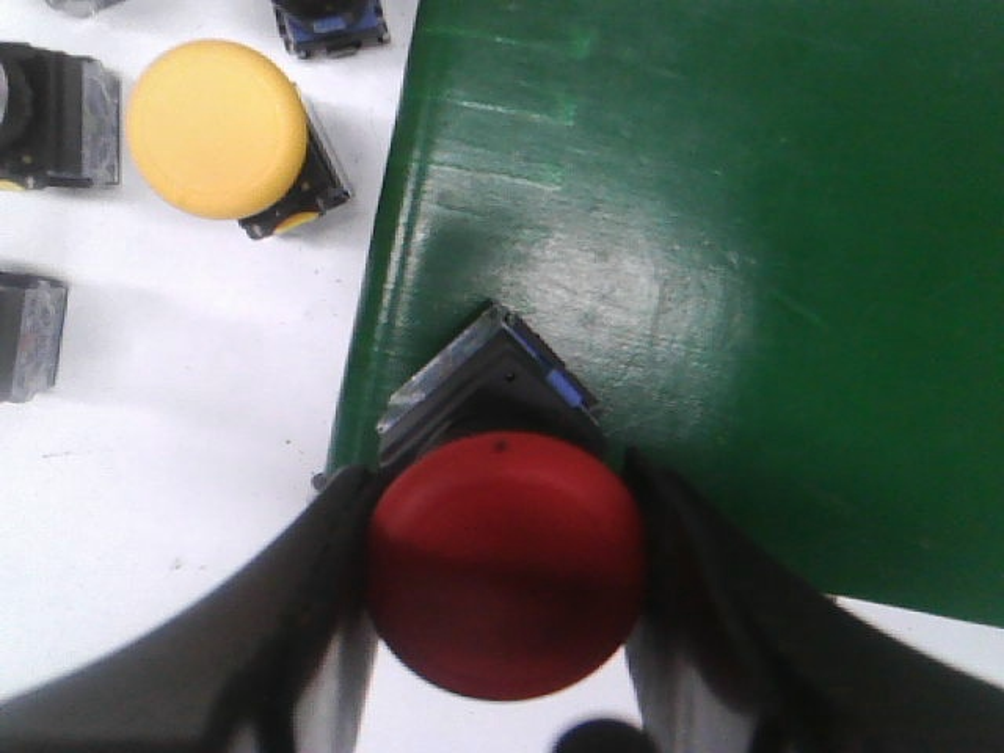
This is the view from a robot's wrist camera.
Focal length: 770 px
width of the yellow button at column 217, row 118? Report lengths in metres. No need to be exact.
About 0.04 m

